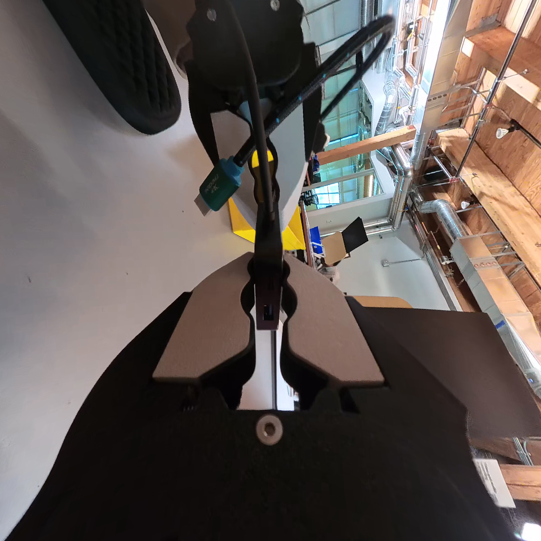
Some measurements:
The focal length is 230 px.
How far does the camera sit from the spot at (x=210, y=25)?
Around 0.14 m
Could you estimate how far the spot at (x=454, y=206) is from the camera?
Around 4.54 m
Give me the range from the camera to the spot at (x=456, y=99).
Around 3.58 m
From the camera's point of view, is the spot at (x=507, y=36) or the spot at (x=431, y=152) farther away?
The spot at (x=431, y=152)
